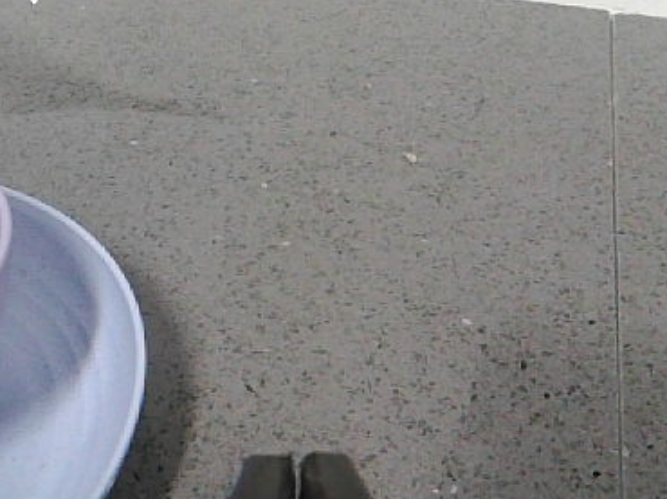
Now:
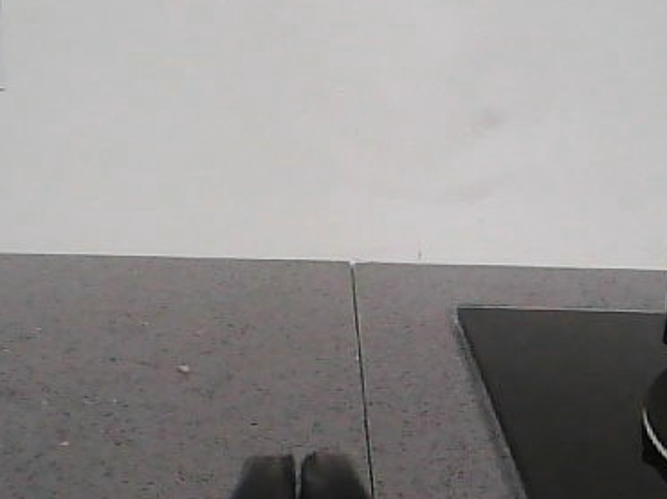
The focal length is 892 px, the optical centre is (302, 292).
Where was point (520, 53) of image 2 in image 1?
out of view
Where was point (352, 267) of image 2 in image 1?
[611, 20]
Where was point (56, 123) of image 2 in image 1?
out of view
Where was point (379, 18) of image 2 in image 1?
out of view
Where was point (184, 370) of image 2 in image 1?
[411, 158]
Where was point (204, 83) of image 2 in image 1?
out of view
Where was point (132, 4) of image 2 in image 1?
out of view
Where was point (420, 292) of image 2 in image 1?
out of view
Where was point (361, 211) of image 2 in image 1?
out of view
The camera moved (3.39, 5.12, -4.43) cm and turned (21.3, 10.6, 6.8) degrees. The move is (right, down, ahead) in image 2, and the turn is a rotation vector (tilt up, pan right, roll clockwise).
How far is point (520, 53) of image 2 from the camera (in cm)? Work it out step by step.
In image 1: out of view, so can't triangulate
Depth by eye: about 57.3 cm
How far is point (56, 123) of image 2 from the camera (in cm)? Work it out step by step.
In image 1: out of view, so can't triangulate
Depth by eye: about 59.7 cm
